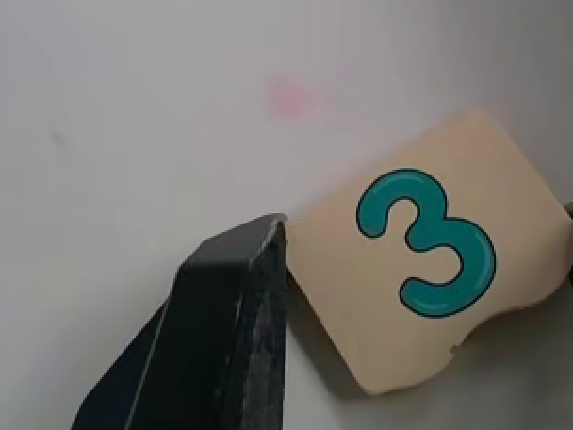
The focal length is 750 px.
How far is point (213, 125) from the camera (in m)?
0.112
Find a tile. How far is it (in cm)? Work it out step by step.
Position in the image: (443, 240)
Edge pixels: (322, 323), (543, 181)
Span in the image = √((543 − 322)² + (323 − 181)²) = 263 px
Actual span ≈ 3.7 cm
Depth = focal length × actual span / span in the image = 750 × 3.7 / 263 = 10.6 cm
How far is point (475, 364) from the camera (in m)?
0.096
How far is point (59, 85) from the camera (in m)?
0.115
